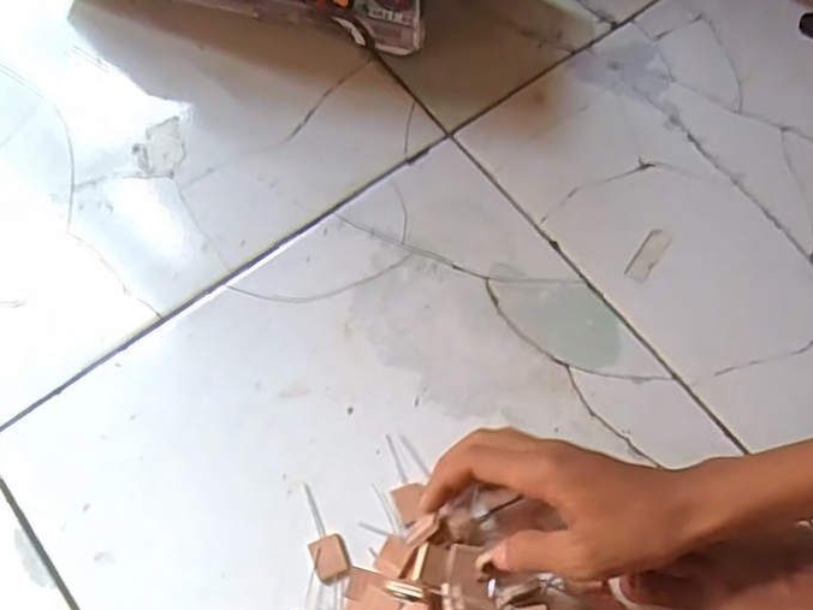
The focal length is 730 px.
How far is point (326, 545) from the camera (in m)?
0.468
